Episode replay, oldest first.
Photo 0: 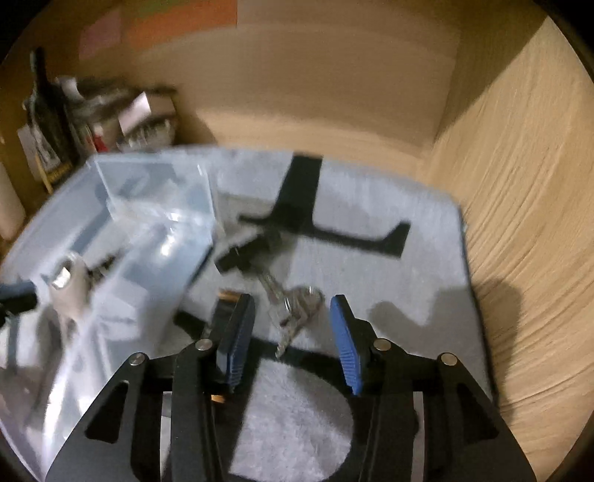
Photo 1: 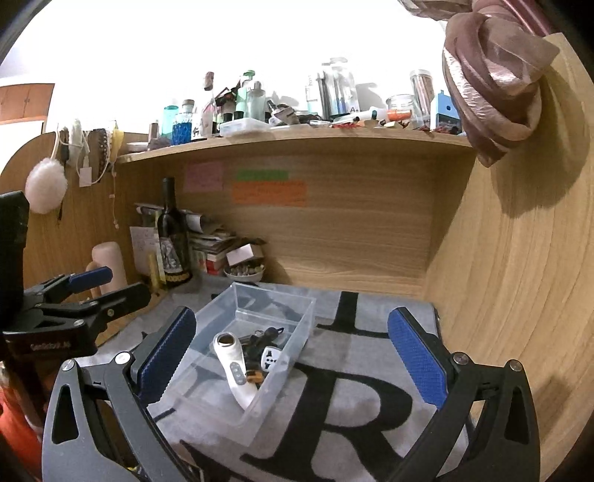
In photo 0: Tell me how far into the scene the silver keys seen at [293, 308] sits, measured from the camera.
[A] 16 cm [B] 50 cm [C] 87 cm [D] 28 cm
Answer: A
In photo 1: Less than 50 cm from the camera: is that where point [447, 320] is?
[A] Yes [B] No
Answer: A
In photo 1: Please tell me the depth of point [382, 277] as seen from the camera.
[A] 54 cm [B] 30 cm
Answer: A
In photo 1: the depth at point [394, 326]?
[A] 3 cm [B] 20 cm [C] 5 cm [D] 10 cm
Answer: D
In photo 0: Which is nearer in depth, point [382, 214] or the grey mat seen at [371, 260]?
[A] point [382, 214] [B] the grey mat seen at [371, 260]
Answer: B
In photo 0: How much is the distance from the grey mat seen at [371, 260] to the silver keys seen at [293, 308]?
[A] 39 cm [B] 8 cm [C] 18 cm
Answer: B
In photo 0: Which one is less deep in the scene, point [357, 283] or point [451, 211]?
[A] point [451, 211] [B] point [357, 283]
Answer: B
